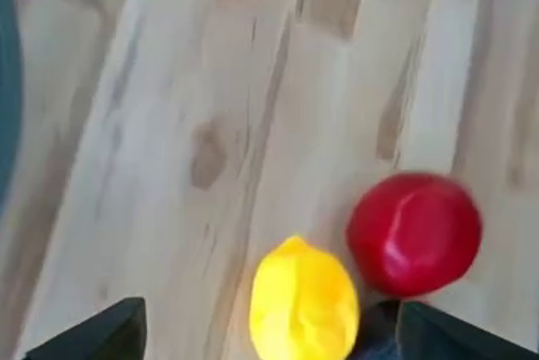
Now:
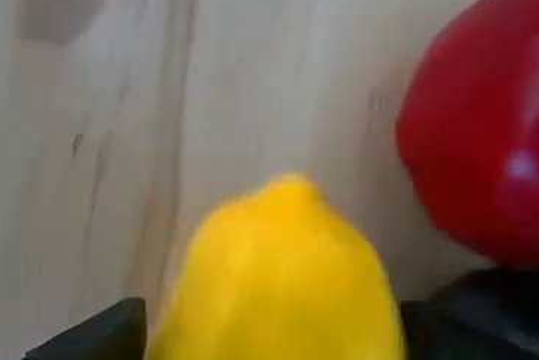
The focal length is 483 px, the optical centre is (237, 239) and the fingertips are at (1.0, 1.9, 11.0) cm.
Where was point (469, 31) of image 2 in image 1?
[374, 195]
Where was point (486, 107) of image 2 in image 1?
[377, 225]
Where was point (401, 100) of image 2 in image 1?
[347, 221]
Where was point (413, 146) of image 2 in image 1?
[351, 239]
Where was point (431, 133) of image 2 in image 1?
[358, 233]
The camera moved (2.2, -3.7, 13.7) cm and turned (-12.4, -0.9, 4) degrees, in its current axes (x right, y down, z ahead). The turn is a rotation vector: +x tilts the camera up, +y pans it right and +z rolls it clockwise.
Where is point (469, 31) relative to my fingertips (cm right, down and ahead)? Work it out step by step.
Same point in image 1: (374, 195)
Lens distortion: small
Corrected for the turn = (374, 195) rotated by (12.4, 0.9, -4) degrees = (382, 75)
Disparity in x = 382 - 469 = -87 px
Pixels from centre = 382 - 237 = 145 px
Depth = (focal length · move right - pixels from centre · move ahead) / disparity = (483 · 2.2 - 145 · 13.7) / (-87) = (1062.6 - 1986.5) / (-87) = -923.9 / (-87) = 10.6 cm
Right of the camera = (x - centre x) · depth / focal length = (469 - 237) · 10.6 / 483 = 5.1 cm
Down from the camera = (y - centre y) · depth / focal length = (31 - 239) · 10.6 / 483 = -4.6 cm
From the fingertips = (right, down, depth) - fingertips = (5.1, -4.6, 10.6) - (1.0, 1.9, 11.0) = (4.1, -6.5, -0.4) cm
Between the fingers? no
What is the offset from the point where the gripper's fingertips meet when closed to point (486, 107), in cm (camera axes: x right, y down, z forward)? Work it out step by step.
Same point in image 1: (377, 225)
Lens distortion: small
Corrected for the turn = (377, 225) rotated by (12.4, 0.9, -4) degrees = (385, 107)
Disparity in x = 385 - 486 = -101 px
Pixels from centre = 385 - 237 = 148 px
Depth = (focal length · move right - pixels from centre · move ahead) / disparity = (483 · 2.2 - 148 · 13.7) / (-101) = (1062.6 - 2027.6) / (-101) = -965 / (-101) = 9.6 cm
Right of the camera = (x - centre x) · depth / focal length = (486 - 237) · 9.6 / 483 = 4.9 cm
Down from the camera = (y - centre y) · depth / focal length = (107 - 239) · 9.6 / 483 = -2.6 cm
From the fingertips = (right, down, depth) - fingertips = (4.9, -2.6, 9.6) - (1.0, 1.9, 11.0) = (3.9, -4.5, -1.4) cm
Between the fingers? no
